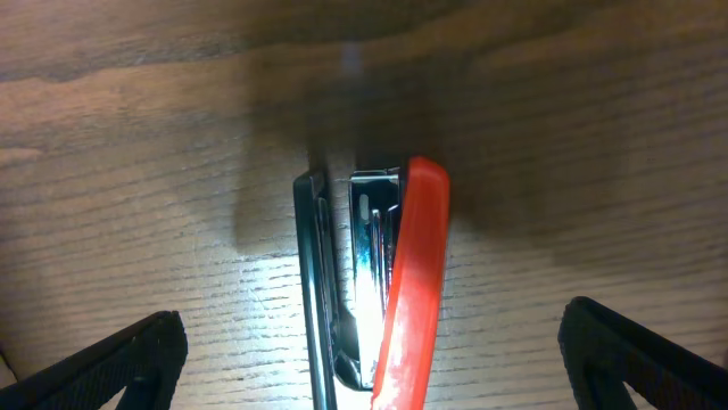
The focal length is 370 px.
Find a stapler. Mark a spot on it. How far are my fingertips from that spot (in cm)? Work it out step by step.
Where the fingertips would meet: at (359, 339), depth ~ 9.5 cm
Stapler: at (370, 342), depth ~ 11.0 cm
Ahead = object depth - fingertip depth = 11.0 - 9.5 = 1.5 cm
Right of the fingertips ~ 0.3 cm
Down from the fingertips ~ 0.6 cm
Total distance = sqrt(ahead**2 + right**2 + down**2) = sqrt(1.5**2 + 0.3**2 + 0.6**2) = 1.6 cm
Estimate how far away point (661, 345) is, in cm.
6.9
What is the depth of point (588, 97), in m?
0.101
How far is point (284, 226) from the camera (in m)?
0.120
